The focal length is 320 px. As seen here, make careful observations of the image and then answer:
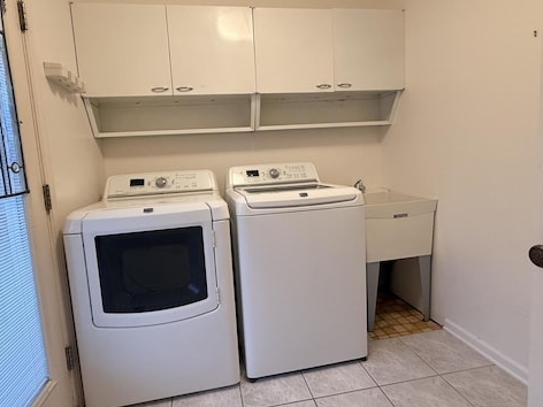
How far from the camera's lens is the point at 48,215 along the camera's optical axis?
4.45 ft

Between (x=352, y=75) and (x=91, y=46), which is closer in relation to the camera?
(x=91, y=46)

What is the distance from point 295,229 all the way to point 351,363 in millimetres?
860

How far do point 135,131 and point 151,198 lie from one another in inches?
22.9

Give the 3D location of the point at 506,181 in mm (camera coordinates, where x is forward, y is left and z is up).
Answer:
(1630, -1138, 113)

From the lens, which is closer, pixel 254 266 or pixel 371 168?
pixel 254 266

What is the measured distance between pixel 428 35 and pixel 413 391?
201 cm

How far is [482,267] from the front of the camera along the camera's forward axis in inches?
72.6

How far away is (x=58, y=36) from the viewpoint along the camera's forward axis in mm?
1550

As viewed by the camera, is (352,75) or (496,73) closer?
(496,73)

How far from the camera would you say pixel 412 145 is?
2.27m

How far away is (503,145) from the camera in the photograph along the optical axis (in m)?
1.62

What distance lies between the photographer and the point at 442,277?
84.6 inches

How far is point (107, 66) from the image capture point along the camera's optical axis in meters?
1.85

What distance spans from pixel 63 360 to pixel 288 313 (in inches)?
42.2

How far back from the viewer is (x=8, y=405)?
111 centimetres

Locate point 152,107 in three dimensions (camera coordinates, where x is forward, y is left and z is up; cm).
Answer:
(225, 86, 69)

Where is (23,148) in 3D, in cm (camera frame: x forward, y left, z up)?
(122, 98, 22)

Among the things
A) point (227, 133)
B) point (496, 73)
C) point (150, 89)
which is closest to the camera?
point (496, 73)

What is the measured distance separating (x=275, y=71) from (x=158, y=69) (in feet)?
2.42

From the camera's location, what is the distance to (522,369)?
5.47 feet

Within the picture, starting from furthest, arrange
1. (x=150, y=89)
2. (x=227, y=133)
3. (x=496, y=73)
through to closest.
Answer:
(x=227, y=133) → (x=150, y=89) → (x=496, y=73)

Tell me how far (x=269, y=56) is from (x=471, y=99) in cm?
118
